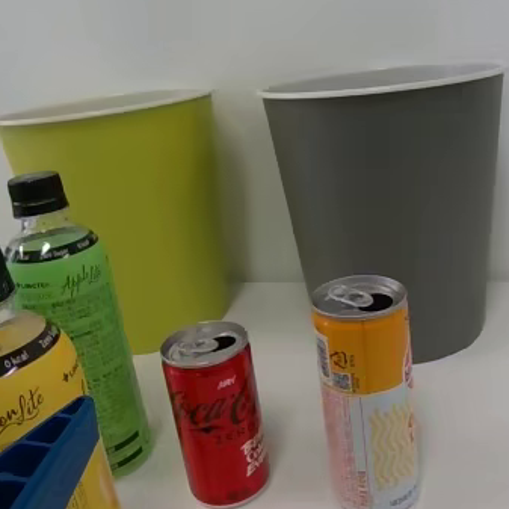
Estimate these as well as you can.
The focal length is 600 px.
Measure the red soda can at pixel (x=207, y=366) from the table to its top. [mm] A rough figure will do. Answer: 108 millimeters
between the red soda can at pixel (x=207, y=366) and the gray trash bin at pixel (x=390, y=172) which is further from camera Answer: the gray trash bin
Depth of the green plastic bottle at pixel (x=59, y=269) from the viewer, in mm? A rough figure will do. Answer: 350 millimeters
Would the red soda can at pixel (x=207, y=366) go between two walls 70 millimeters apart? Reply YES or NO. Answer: YES
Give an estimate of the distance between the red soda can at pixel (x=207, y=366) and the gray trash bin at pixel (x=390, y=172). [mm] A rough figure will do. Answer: 195 millimeters
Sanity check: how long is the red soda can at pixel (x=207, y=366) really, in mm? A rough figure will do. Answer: 112 millimeters
